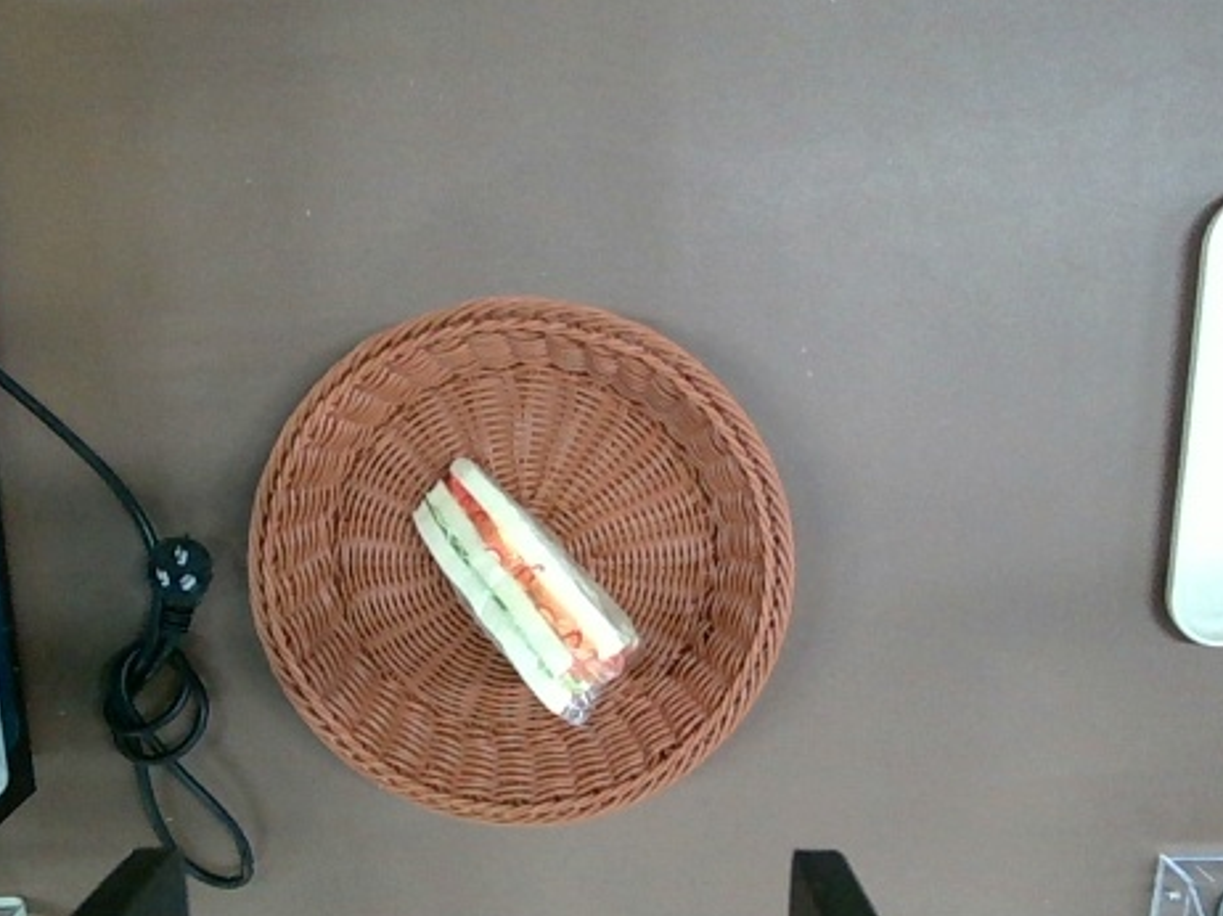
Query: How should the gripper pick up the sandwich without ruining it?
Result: Grip it gently across its narrow sides so the soft bread and filling don't get squashed.
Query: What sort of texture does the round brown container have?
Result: It has a woven, wicker-like texture with strands radiating out from the centre.
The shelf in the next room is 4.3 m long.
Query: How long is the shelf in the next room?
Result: 4.3 m
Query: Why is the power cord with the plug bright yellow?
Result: The power cord isn't yellow; it is black.
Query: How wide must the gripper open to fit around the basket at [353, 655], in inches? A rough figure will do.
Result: 11
